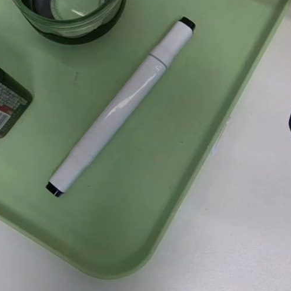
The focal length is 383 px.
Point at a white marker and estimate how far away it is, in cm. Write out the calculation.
Position in the image: (121, 103)
Opposite edges: (52, 193), (191, 21)
Span in pixels = √((191 − 52)² + (193 − 21)²) = 221 px
True span ≈ 15.3 cm
Depth = focal length × true span ÷ span in pixels = 383 × 15.3 ÷ 221 = 26.5 cm
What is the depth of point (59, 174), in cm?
25.9
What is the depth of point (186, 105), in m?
0.272
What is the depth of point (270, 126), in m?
0.268
